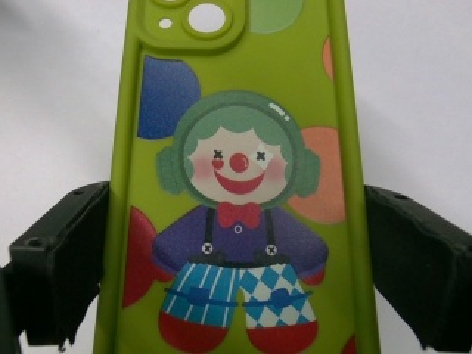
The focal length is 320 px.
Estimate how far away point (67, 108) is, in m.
0.201
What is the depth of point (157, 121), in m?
0.089
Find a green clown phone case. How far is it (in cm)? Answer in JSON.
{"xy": [238, 276], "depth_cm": 7.8}
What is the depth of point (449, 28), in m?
0.208
